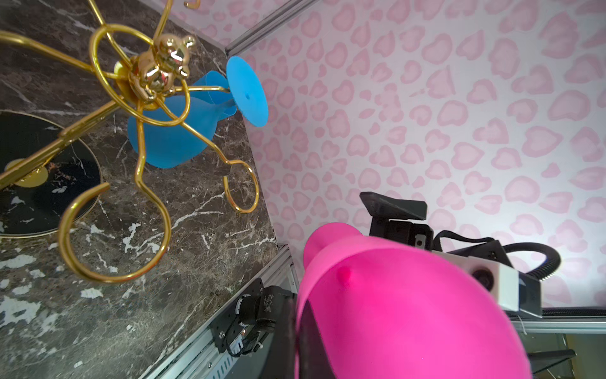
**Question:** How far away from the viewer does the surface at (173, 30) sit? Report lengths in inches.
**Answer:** 22.1 in

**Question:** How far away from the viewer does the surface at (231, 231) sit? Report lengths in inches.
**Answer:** 23.3 in

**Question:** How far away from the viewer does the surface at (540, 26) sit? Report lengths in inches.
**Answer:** 20.8 in

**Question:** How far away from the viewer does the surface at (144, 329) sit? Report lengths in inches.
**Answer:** 14.1 in

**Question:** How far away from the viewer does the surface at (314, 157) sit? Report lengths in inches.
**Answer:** 30.5 in

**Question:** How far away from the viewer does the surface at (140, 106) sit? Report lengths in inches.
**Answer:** 5.9 in

